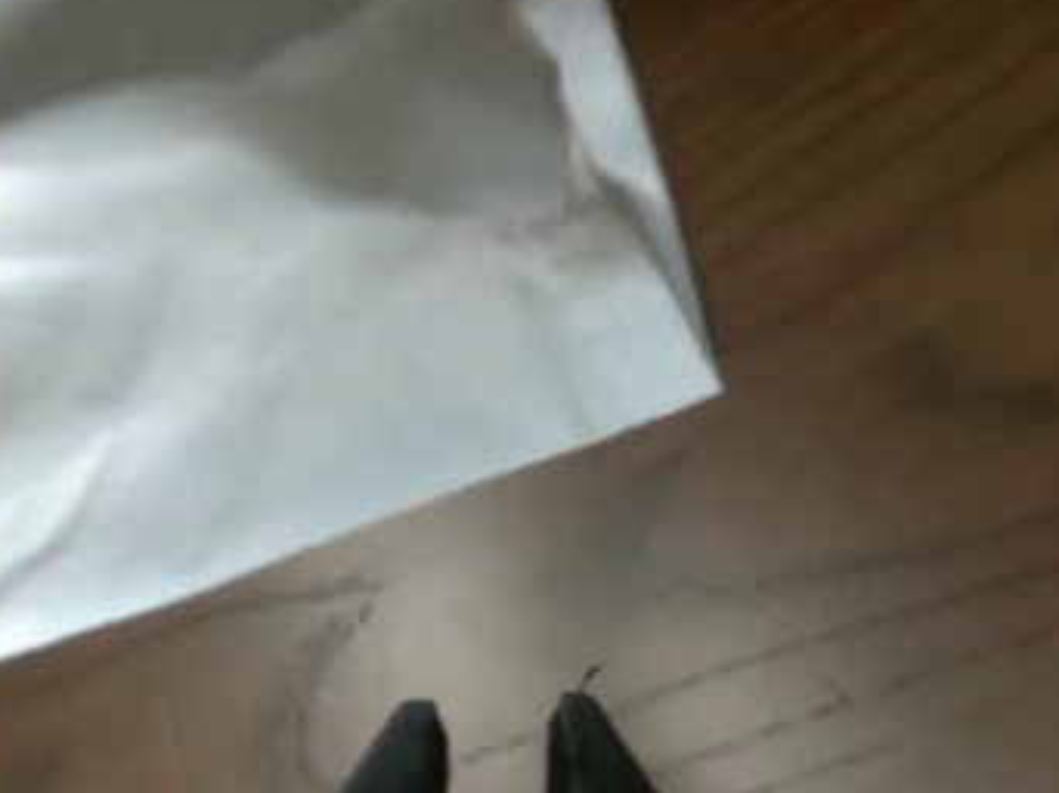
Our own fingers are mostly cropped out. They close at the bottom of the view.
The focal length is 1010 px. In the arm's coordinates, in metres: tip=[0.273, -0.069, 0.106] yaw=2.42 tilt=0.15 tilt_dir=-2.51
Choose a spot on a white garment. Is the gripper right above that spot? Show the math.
White garment: pixel (137, 320)
Where the gripper would land: (482, 418)
Error right in the image ≈ -0.069 m
Error up in the image ≈ 0.021 m
Image right, in the arm's axes = (cos(yaw), sin(yaw)) = (cos(2.42), sin(2.42)) = (-0.751, 0.661)
Image up, in the arm's axes = (-sin(yaw), cos(yaw)) = (-0.661, -0.751)
Move = error right × image right + error up × image up = -0.069 × (-0.751, 0.661) + 0.021 × (-0.661, -0.751) = (0.038, -0.061) m
Goal = tip + move = (0.273, -0.069) + (0.038, -0.061) = (0.311, -0.130) m
Length of the move = √(0.038² + (-0.061)²) = 0.072 m
Lined up (within 0.02 m)? 0.072 ≥ 0.02, so no
